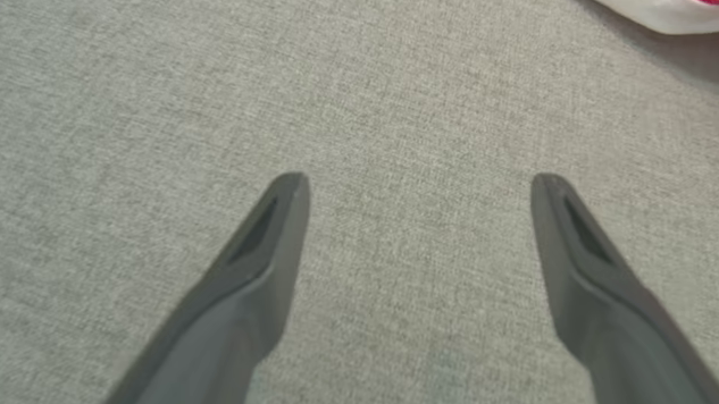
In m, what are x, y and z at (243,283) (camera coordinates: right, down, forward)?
(-0.017, 0.012, 0.084)

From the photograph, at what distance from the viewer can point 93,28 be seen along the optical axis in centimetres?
18.2

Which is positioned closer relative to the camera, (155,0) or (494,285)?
(494,285)

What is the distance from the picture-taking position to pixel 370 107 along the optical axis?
180 millimetres

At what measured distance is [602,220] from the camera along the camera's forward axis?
0.169 m

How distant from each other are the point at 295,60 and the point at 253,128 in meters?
0.032

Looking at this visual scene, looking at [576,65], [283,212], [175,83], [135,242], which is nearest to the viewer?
[283,212]

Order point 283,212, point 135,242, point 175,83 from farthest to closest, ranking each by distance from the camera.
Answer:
1. point 175,83
2. point 135,242
3. point 283,212

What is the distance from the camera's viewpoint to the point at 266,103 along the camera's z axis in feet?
0.576

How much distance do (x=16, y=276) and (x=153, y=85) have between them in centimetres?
6.6

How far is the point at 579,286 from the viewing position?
7.6cm

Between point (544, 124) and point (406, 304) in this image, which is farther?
point (544, 124)

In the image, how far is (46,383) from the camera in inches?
5.23

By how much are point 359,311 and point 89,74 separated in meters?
0.109

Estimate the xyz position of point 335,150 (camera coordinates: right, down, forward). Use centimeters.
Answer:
(-0.7, -1.6, 17.0)

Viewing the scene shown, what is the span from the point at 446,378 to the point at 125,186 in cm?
9.9

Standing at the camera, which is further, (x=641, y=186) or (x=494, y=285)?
(x=641, y=186)

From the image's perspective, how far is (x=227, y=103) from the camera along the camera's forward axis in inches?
6.83

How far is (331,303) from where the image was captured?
147 millimetres

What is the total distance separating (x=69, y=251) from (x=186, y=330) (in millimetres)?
85

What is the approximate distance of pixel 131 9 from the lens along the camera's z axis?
0.619 ft

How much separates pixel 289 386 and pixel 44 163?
0.293 ft

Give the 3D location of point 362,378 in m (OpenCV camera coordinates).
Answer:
(0.001, 0.043, 0.140)
